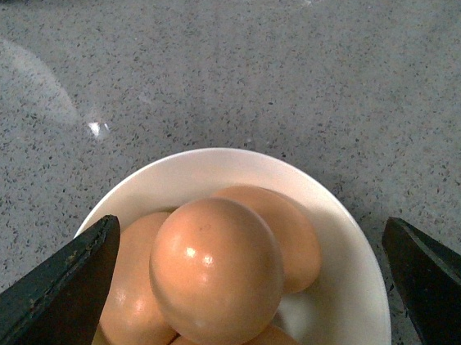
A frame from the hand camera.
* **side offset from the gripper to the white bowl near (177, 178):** left: 2.6 centimeters
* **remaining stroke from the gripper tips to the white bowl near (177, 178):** 4.4 centimeters
